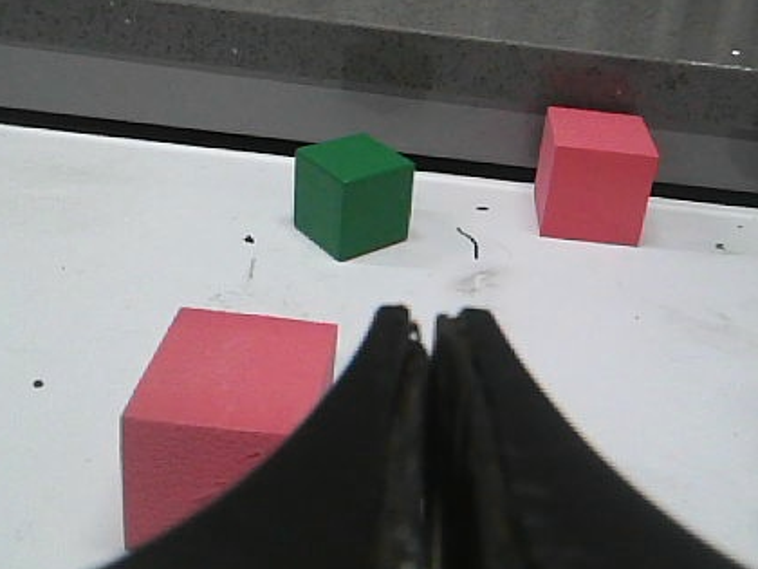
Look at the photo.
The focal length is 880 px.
1. To put the green cube seen at x=352, y=181 where the pink cube seen at x=596, y=156 is, should it go right or left in the photo?
right
2. Is the pink cube seen at x=596, y=156 narrow enough to fit between fingers with a 10 centimeters opening? Write 1 for yes and 0 for no.
1
3. Does the green cube seen at x=352, y=181 measure over 4 centimeters across? Write 1 for yes and 0 for no.
1
